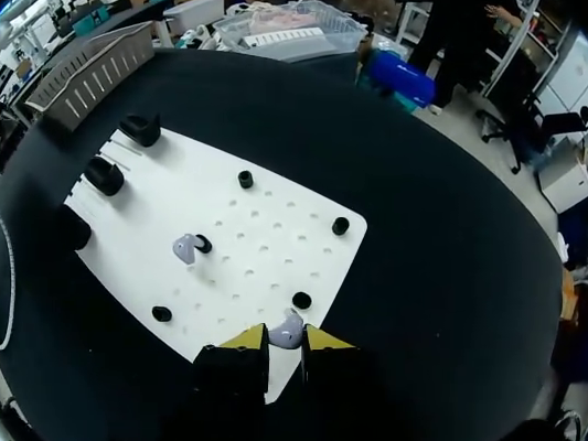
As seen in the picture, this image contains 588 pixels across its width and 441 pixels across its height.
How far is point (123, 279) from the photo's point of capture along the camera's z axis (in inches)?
5.82

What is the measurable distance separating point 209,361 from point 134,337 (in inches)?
4.88

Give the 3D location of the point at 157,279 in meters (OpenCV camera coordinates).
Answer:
(-0.103, 0.043, 0.150)

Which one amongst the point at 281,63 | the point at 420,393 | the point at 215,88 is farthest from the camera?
the point at 281,63

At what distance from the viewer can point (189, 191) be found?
0.179m

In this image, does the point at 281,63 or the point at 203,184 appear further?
the point at 281,63

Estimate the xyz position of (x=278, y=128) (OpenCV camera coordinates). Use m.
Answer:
(-0.015, -0.092, 0.219)

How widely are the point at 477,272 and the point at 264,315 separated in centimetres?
20.2

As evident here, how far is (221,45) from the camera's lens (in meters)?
0.619

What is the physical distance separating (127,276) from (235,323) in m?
0.099

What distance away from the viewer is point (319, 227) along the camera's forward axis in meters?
0.171

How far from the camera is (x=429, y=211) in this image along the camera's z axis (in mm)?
193

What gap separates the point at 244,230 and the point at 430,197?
175 mm

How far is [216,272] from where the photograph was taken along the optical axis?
0.155 meters

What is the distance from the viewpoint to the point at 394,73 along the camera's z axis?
0.869m

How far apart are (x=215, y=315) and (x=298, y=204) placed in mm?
102

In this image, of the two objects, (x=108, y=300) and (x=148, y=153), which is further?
(x=148, y=153)

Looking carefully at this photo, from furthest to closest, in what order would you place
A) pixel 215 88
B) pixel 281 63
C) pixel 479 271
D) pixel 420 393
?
pixel 281 63 > pixel 215 88 > pixel 479 271 > pixel 420 393

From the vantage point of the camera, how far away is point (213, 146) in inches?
8.20

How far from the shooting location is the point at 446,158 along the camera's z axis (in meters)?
0.222

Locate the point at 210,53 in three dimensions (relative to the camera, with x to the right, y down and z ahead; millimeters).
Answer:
(-132, -278, 292)

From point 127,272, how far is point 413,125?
1.085 ft

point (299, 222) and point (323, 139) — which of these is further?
point (323, 139)
